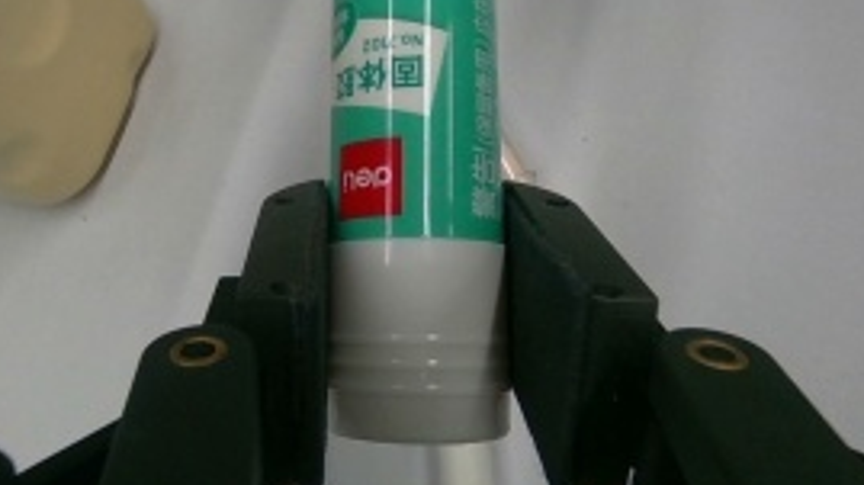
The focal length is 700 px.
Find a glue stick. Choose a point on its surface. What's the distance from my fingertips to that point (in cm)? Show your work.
Where the fingertips would meet: pixel (412, 242), depth ≈ 11.4 cm
Glue stick: pixel (415, 252), depth ≈ 8.0 cm
Ahead = object depth - fingertip depth = 8.0 - 11.4 = -3.4 cm
Right of the fingertips ≈ -0.2 cm
Down from the fingertips ≈ -0.1 cm
Distance = √(ahead² + right² + down²) = √((-3.4)² + (-0.2)² + (-0.1)²) = 3.4 cm
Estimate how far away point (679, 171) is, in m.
0.191
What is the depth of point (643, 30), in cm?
20.7
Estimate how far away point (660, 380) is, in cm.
6.8
